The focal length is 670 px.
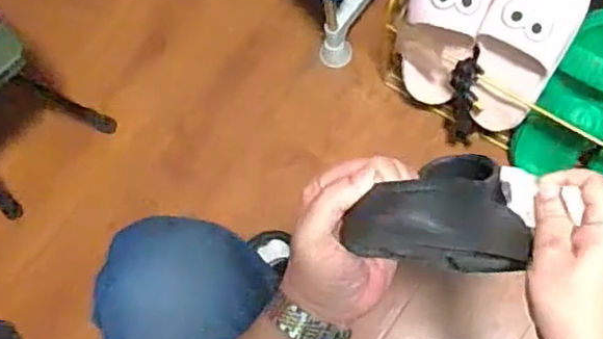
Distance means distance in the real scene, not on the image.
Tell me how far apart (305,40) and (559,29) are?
415 mm

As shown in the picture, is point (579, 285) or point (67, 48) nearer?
point (579, 285)

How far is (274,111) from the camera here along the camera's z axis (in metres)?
1.05

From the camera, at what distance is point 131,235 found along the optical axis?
20.48 inches

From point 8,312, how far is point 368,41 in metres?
0.67

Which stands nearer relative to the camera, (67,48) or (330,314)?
(330,314)

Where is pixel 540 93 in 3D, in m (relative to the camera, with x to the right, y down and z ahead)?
(0.318, -0.101, 0.864)

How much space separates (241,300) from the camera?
53.1 centimetres

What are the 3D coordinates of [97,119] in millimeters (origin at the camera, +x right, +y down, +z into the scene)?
(-303, -73, 1063)

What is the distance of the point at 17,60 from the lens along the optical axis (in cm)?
88.2

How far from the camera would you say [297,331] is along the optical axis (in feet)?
1.47

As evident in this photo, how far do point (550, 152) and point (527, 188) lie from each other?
473 mm

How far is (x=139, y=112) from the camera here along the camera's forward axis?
3.476ft

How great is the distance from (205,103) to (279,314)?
2.133ft

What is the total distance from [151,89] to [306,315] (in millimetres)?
697

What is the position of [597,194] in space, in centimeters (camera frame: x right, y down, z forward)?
(20.5, 1.7, 44.0)

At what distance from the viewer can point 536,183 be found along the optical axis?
0.47 metres

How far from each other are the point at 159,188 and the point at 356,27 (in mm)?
392

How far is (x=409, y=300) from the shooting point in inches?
37.39

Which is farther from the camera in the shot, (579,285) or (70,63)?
(70,63)

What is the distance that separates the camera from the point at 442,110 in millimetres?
1020
